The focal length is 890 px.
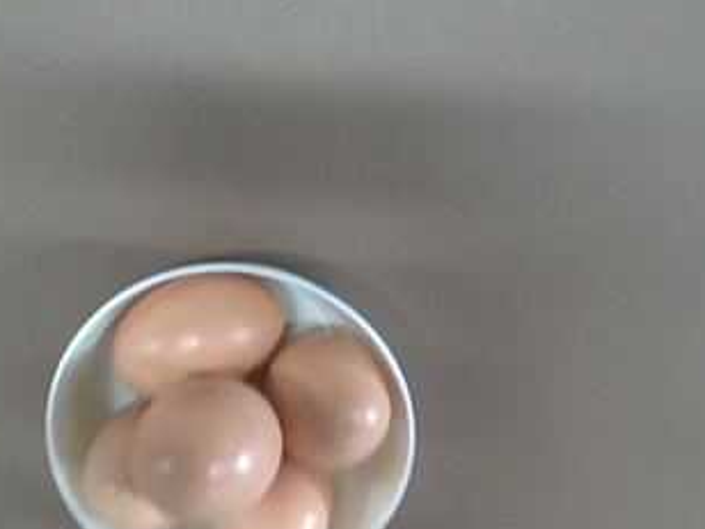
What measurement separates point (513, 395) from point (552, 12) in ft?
0.44

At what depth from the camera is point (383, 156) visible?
30.9 centimetres

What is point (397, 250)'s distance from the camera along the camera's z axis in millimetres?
317

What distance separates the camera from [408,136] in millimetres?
307

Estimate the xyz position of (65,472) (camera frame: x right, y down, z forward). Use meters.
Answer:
(-0.096, 0.070, 0.286)

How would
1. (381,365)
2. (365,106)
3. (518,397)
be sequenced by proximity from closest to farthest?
(381,365)
(365,106)
(518,397)

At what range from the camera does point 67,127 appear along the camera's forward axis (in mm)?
300

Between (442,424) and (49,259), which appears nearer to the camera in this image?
(49,259)

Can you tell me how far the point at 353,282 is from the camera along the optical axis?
0.32m

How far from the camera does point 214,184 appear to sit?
0.31 m

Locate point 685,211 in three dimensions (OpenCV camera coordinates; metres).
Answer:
(0.116, -0.018, 0.320)

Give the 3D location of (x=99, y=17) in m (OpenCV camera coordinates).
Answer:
(-0.083, -0.080, 0.292)

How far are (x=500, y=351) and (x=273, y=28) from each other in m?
0.14

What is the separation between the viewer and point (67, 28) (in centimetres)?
29.3

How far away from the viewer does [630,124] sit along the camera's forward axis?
31.1cm

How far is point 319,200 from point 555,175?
8.2 centimetres

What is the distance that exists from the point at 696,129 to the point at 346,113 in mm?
119

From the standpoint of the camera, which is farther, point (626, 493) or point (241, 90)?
point (626, 493)

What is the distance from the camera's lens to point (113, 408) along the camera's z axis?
0.30 metres

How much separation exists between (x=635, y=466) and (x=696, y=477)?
0.03 metres

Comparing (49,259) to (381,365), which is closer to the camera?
(381,365)

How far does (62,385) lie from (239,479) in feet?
0.23

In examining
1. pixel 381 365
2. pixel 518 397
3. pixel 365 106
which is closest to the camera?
pixel 381 365
